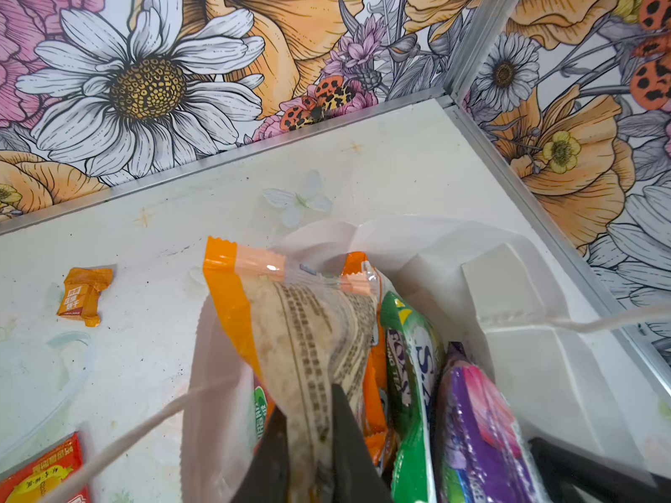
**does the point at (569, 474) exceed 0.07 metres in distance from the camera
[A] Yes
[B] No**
[A] Yes

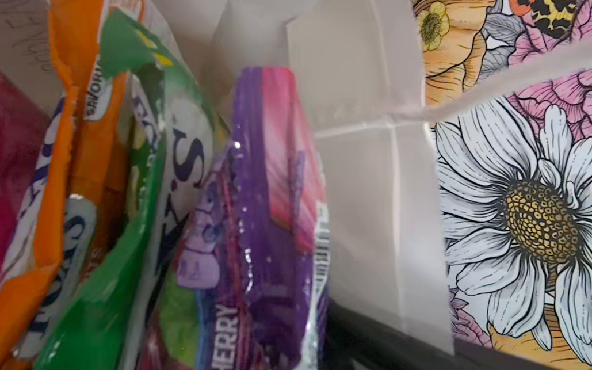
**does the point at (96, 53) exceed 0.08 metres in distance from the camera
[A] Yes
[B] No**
[A] Yes

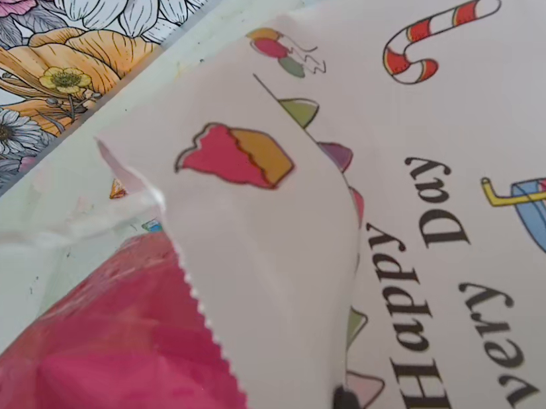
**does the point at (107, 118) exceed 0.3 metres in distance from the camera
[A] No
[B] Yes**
[B] Yes

